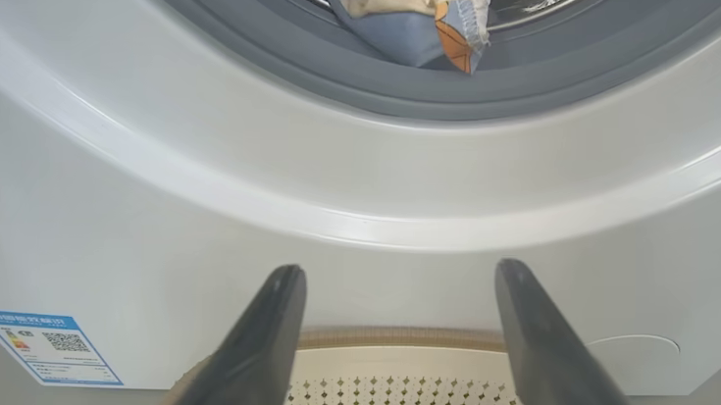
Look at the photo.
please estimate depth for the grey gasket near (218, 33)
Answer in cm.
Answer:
21.1 centimetres.
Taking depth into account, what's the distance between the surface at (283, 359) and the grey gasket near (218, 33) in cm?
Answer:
16.3 centimetres.
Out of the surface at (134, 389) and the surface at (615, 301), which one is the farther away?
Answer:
The surface at (134, 389).
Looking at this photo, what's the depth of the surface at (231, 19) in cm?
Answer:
20.7 centimetres.
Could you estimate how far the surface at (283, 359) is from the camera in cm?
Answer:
9.1 centimetres.
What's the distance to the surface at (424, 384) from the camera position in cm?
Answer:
36.0 centimetres.
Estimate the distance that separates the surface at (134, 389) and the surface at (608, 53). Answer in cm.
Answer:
42.2 centimetres.
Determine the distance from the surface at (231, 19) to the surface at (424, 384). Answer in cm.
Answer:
28.0 centimetres.
